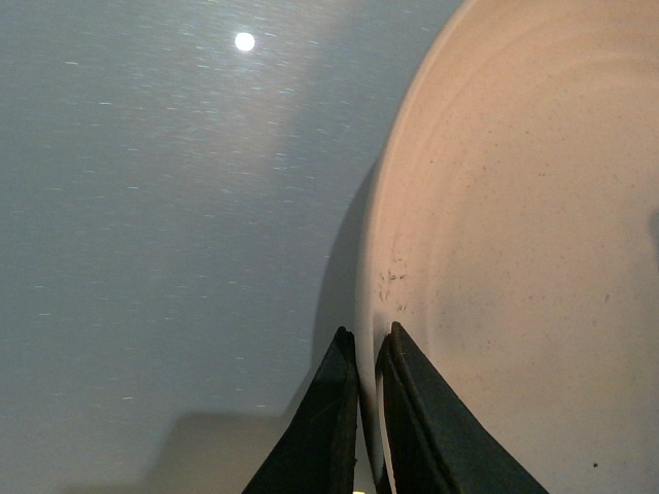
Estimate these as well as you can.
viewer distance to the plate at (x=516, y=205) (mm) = 118
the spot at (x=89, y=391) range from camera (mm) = 117
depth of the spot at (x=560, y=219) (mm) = 122
